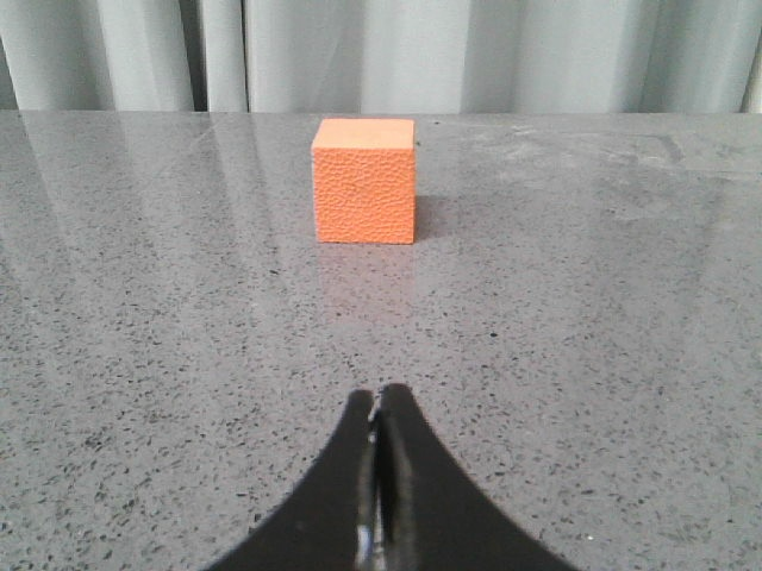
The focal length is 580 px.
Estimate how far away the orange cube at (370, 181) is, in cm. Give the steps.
Real size ≈ 5.9 cm
Endpoints: (313, 181), (414, 181)
Size in the image = 414 - 313 = 101 px
Depth = focal length · real size / size in the image = 580 · 5.9 / 101 = 33.9 cm
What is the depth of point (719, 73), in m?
0.627
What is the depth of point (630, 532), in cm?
18.4
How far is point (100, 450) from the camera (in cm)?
21.4
